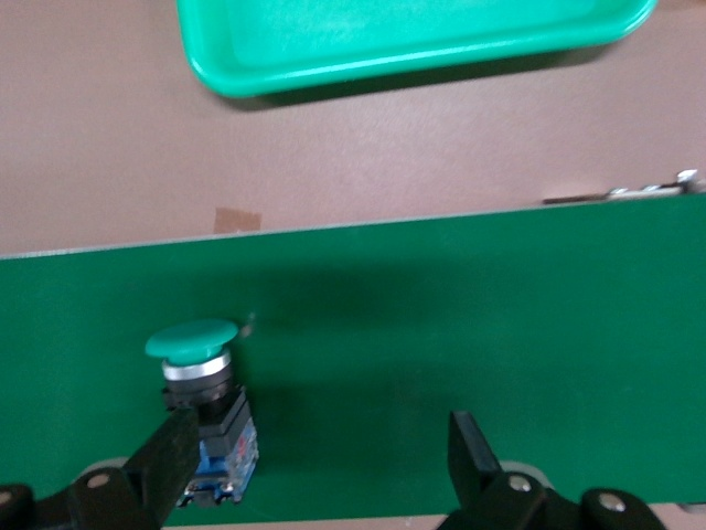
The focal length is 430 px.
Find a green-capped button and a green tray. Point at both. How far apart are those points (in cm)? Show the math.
Green-capped button: pixel (192, 342), depth: about 18.1 cm
Green tray: pixel (248, 46), depth: about 25.1 cm
Gap across the image: about 16.3 cm
Depth gap = 25.1 - 18.1 = 7.0 cm
Straight-line distance = sqrt(gap across the image^2 + depth gap^2) = sqrt(16.3^2 + 7.0^2) = 17.7 cm
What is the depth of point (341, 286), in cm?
19.9
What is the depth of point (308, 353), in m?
0.204
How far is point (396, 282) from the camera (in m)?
0.197
